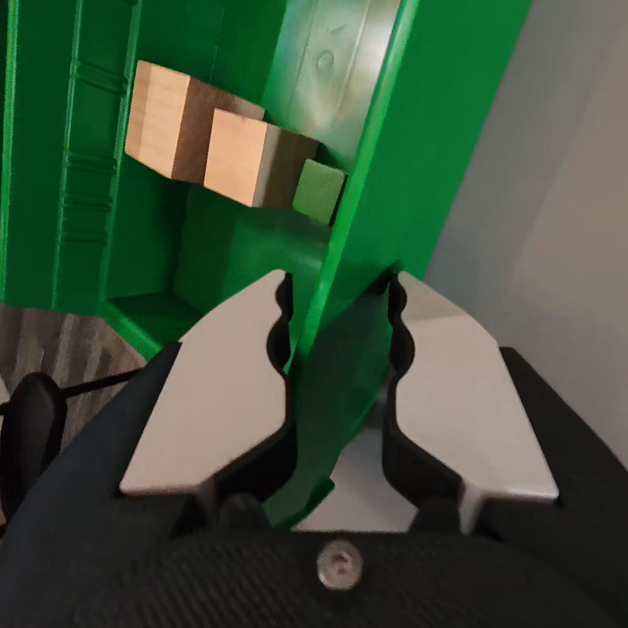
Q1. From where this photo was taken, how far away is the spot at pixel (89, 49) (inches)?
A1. Depth: 7.7 in.

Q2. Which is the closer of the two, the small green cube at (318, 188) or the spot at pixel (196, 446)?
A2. The spot at pixel (196, 446), by the look of it.

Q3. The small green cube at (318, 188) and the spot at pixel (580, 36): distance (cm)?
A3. Estimated: 11.5 cm.

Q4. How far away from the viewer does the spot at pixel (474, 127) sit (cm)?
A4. I'd estimate 13.7 cm.

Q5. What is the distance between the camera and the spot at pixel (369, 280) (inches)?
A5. About 4.9 in from the camera.

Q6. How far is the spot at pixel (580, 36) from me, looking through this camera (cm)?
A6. Roughly 13.2 cm.

